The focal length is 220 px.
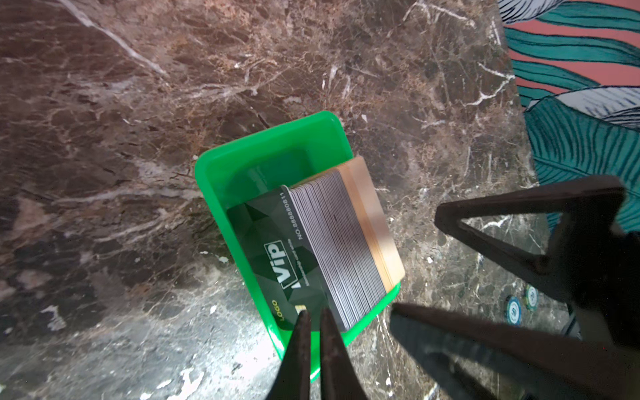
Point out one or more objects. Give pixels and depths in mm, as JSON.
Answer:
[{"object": "black VIP card", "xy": [277, 249], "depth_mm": 137}, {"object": "small green tray", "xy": [222, 180], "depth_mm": 153}]

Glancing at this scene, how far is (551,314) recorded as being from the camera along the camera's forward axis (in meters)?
0.365

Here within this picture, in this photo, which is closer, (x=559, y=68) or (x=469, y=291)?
(x=469, y=291)

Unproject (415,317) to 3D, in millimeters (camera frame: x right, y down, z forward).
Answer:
(37, 42, 81)

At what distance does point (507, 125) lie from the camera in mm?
356

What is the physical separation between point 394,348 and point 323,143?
0.615 feet

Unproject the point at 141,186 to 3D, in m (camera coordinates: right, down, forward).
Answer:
(-0.101, -0.004, 0.132)

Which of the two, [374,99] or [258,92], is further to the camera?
[374,99]

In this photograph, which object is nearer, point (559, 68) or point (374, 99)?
point (374, 99)

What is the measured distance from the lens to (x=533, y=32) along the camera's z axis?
412mm

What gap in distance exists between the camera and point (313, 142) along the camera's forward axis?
0.559ft

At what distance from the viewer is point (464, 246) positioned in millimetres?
274

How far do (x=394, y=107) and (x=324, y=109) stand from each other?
0.089 meters

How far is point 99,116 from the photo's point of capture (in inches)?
4.97

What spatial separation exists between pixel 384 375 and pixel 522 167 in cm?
37.6

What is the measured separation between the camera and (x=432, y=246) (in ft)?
0.811

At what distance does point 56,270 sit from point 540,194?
251 mm

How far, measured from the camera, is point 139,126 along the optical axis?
0.134m
